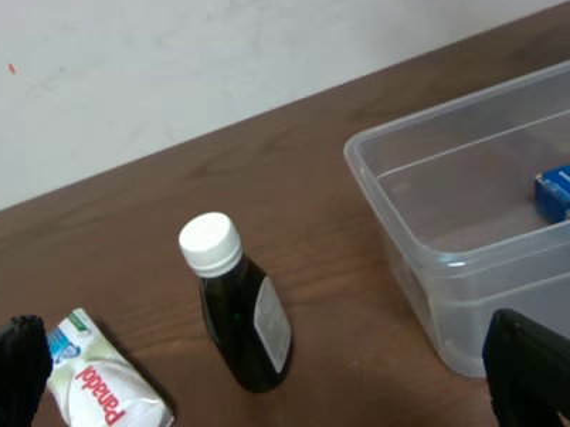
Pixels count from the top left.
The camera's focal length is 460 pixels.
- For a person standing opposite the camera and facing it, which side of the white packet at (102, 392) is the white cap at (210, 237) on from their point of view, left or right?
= left
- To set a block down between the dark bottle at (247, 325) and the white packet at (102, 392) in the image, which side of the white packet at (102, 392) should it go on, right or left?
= right
